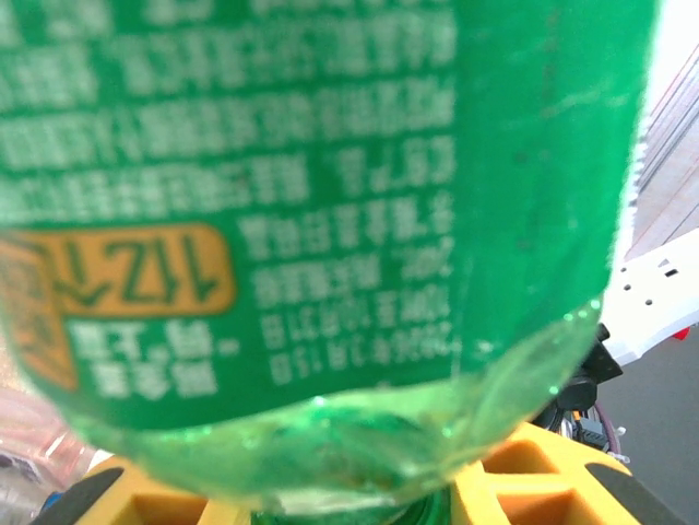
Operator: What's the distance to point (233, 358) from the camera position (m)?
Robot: 0.05 metres
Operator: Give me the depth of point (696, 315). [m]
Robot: 0.31 metres
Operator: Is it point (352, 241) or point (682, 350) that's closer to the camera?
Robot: point (352, 241)
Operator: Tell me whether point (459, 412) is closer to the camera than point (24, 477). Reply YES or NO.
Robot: YES
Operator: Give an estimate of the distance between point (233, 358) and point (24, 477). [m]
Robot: 0.34 metres
